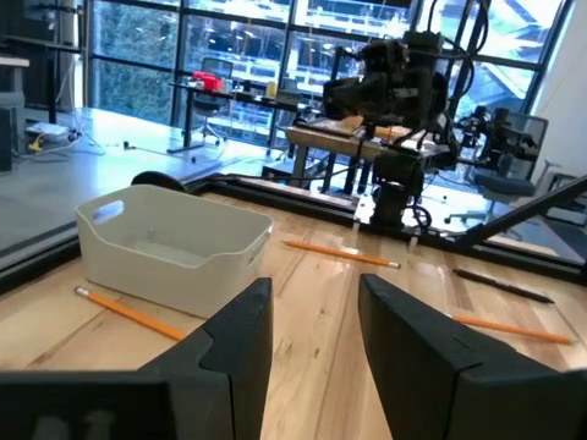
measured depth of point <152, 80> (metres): 4.50
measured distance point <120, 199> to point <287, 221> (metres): 0.32
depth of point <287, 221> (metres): 0.72
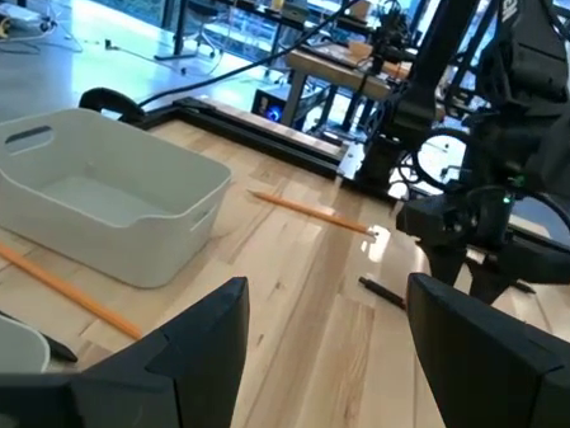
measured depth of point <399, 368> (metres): 0.36
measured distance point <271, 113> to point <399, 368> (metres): 2.32
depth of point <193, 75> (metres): 4.12
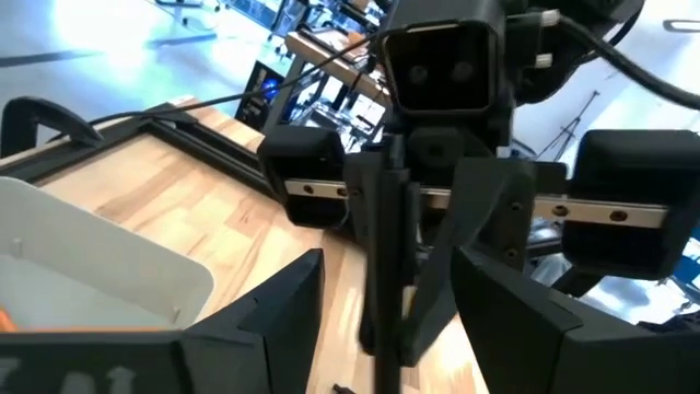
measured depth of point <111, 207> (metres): 0.40
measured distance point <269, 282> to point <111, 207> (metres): 0.41
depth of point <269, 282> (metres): 0.08
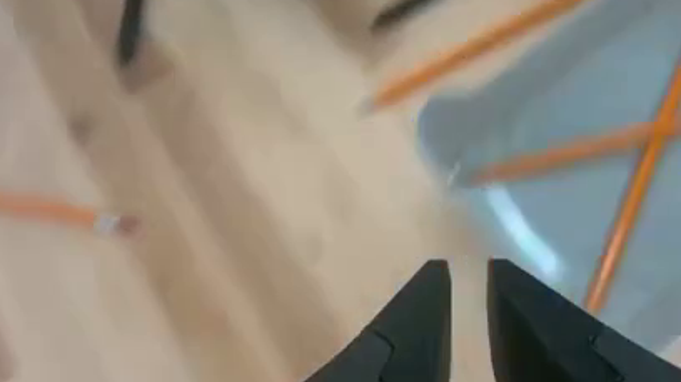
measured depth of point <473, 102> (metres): 0.26
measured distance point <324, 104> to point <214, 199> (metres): 0.09
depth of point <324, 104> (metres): 0.34
